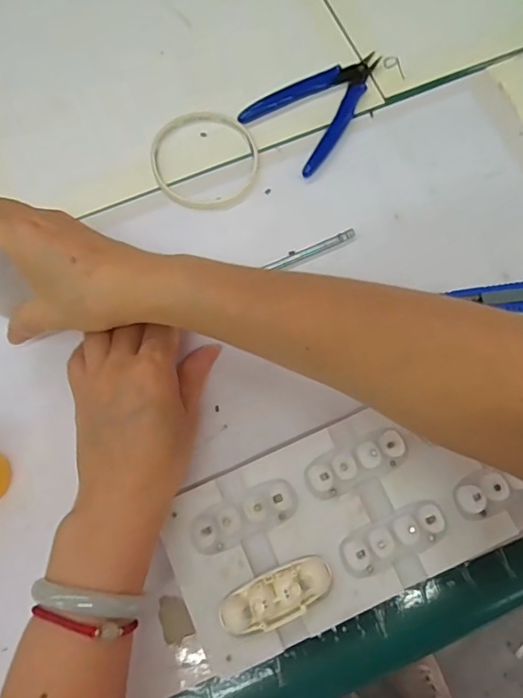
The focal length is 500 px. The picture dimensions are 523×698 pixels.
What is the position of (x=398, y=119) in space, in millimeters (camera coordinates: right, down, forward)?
(107, -179, 391)

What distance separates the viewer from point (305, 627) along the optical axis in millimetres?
278

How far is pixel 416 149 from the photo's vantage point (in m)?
0.38

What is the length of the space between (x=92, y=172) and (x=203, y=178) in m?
0.08

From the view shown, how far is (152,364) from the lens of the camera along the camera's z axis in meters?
0.27

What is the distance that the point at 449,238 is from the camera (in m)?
0.36

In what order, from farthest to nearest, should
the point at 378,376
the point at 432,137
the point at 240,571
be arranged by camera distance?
the point at 432,137
the point at 240,571
the point at 378,376

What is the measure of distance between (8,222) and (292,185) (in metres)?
0.20

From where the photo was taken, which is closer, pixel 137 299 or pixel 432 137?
pixel 137 299

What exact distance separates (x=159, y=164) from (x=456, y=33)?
0.883 feet

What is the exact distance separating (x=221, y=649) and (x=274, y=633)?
30mm

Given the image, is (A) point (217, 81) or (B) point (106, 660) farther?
(A) point (217, 81)

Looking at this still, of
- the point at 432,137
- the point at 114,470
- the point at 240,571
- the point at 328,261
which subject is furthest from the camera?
the point at 432,137

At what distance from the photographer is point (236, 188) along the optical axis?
1.220 ft

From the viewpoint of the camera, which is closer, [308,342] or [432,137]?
[308,342]

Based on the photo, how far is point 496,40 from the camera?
0.41 metres

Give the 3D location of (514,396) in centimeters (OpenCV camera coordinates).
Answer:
(9.4, 1.8, 18.5)

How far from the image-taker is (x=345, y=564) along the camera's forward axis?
0.28 meters

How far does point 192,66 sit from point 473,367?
357mm

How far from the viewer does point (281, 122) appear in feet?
1.28

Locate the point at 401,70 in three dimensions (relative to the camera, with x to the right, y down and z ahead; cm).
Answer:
(11.3, -22.4, 40.1)

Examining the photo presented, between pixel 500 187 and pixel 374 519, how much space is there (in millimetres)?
258

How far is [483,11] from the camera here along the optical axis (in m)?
0.42
